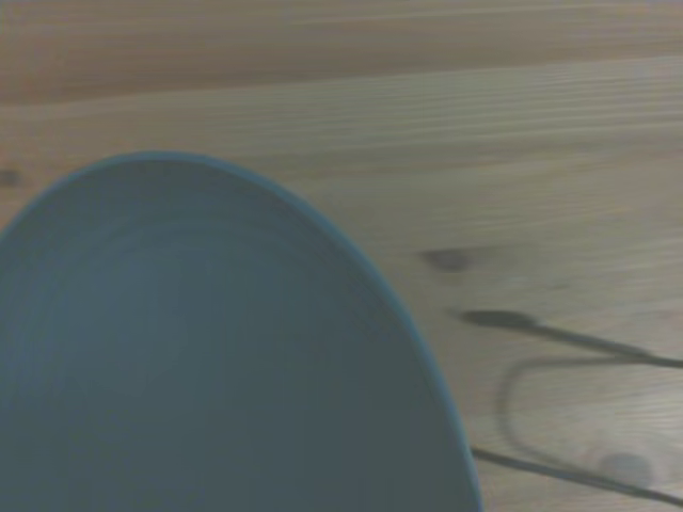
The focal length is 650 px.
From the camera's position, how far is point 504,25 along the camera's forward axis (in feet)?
1.225

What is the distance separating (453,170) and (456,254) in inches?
1.84

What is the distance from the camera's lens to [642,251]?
1.185 feet

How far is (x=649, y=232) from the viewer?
36.3cm

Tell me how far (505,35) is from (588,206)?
0.351 feet

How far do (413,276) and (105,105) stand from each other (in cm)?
18.7

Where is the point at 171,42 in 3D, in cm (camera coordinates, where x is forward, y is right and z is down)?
(35.6, -9.1, -11.7)

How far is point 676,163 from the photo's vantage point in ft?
1.216

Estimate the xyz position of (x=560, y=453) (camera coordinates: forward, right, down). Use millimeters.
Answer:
(341, 114, 100)

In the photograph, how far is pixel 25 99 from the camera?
0.345 m

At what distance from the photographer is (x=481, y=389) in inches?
13.49

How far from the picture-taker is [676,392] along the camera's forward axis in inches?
13.73

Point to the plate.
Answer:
[202,352]

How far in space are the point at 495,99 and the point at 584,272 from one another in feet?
0.351

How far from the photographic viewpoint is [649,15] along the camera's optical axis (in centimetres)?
38.1
